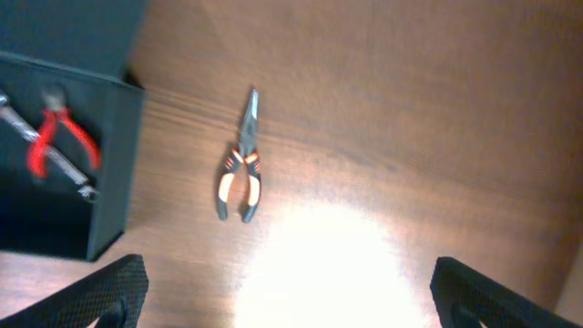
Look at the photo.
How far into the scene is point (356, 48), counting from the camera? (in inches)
Around 15.1 in
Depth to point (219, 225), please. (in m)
Around 0.393 m
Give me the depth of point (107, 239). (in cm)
Around 32.9 cm
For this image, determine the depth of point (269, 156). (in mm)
Around 388 mm
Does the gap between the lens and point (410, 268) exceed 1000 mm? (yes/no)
No
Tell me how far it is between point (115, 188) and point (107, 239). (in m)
Around 0.060 m
